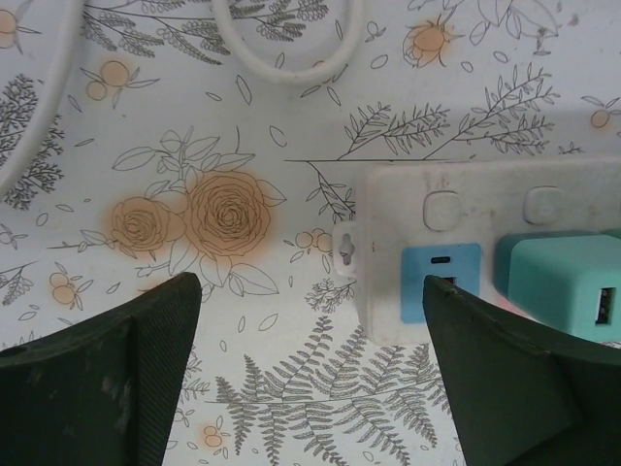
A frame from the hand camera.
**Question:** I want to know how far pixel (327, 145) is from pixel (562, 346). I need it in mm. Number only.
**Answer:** 124

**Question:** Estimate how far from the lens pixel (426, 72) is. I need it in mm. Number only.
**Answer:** 169

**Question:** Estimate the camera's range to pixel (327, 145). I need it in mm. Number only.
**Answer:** 174

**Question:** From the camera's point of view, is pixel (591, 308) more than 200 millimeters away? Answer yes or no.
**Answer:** no

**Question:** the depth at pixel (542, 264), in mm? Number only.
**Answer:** 132

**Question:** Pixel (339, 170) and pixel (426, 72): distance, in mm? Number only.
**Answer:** 58

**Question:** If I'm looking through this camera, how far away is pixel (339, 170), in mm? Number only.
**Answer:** 177

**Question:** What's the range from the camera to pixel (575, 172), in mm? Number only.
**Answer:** 152

